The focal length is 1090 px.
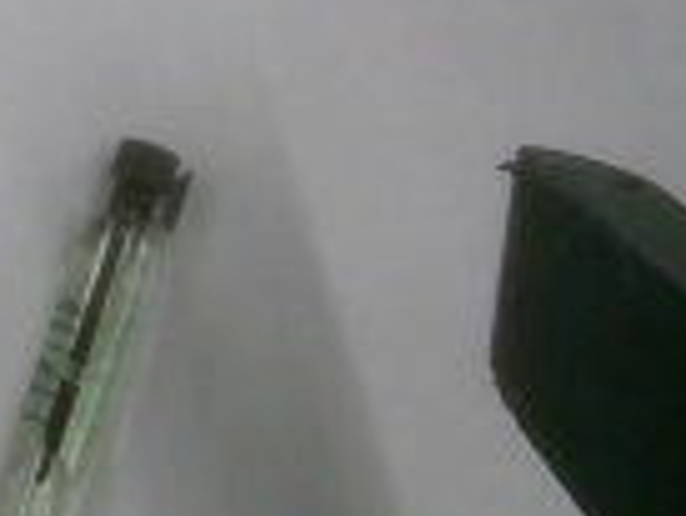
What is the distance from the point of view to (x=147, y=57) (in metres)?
0.14

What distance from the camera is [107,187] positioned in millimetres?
140

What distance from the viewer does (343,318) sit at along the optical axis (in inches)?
5.75

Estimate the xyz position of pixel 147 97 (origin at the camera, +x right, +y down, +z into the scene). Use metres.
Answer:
(-0.026, -0.021, 0.142)

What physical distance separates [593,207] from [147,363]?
2.68 inches

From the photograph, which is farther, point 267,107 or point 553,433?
point 267,107

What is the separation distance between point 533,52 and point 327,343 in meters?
0.05

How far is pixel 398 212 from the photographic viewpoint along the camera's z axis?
14.9cm

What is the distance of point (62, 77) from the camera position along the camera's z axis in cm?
14.0

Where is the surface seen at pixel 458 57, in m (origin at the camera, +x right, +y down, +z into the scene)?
(0.015, -0.027, 0.152)

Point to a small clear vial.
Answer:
(92, 348)

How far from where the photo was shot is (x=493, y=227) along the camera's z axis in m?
0.15

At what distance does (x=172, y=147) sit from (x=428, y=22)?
0.04 meters

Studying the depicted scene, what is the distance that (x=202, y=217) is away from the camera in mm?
143

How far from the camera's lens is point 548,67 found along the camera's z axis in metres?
0.15

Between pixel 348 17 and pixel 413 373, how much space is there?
0.05 m

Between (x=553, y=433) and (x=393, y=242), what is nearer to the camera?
(x=553, y=433)
